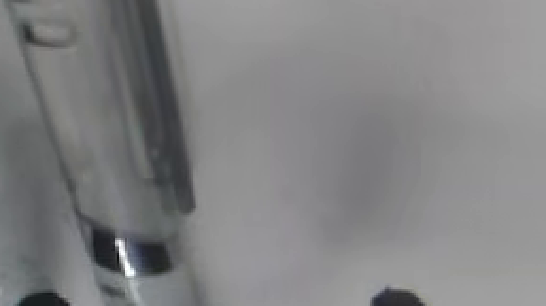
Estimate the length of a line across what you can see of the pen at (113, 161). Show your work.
True span ≈ 1.5 cm
Edge pixels: (62, 178), (186, 137)
Apparent span = √((186 − 62)² + (178 − 137)²) = 131 px
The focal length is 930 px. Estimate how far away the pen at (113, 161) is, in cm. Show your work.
Depth = focal length × true span ÷ apparent span = 930 × 1.5 ÷ 131 = 10.6 cm
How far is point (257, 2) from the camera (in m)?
0.107
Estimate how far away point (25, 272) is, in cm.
12.1
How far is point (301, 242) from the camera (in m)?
0.125
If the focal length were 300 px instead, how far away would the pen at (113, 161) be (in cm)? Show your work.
Depth = focal length × true span ÷ apparent span = 300 × 1.5 ÷ 131 = 3.4 cm
